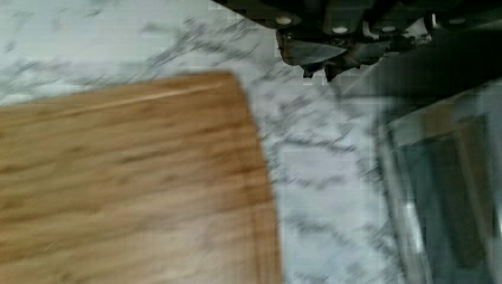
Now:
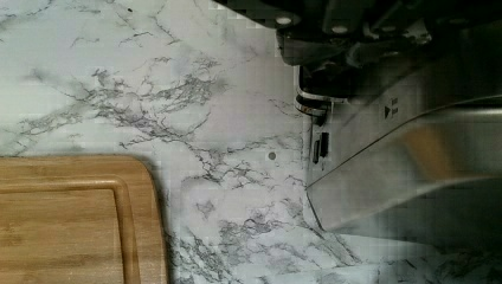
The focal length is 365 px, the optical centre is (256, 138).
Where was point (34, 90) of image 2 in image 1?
[149, 39]
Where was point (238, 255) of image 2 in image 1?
[292, 119]
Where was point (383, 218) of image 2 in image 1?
[373, 76]
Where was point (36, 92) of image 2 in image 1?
[150, 40]
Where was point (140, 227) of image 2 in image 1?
[237, 109]
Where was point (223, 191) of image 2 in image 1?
[277, 85]
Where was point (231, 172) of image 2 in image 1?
[279, 73]
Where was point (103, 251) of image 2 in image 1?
[220, 123]
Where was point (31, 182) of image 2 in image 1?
[170, 92]
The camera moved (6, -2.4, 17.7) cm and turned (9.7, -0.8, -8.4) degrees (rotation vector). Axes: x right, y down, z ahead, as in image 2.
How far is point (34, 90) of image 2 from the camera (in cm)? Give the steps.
Same point in image 1: (149, 39)
Lens distortion: small
With the camera's turn undone = (149, 39) rotated by (-9.7, 0.8, 8.4) degrees = (169, 90)
Shift in x = 169 - 34 = 135 px
Pixels from centre = 169 - 256 = -87 px
Depth = (focal length × move right - pixels from centre × move ahead) / shift = (365 × 6 - (-87) × 17.7) / 135 = (2190 - (-1539.9)) / 135 = 3729.9 / 135 = 27.6 cm
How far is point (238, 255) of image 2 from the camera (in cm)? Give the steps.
Same point in image 1: (292, 119)
Lens distortion: small
With the camera's turn undone = (292, 119) rotated by (-9.7, 0.8, 8.4) degrees = (295, 187)
Shift in y = 187 - 255 = -68 px
Pixels from centre = 187 - 138 = 49 px
Depth = (focal length × move down - pixels from centre × move ahead) / shift = (365 × (-2.4) - 49 × 17.7) / (-68) = (-876 - 867.3) / (-68) = -1743.3 / (-68) = 25.6 cm
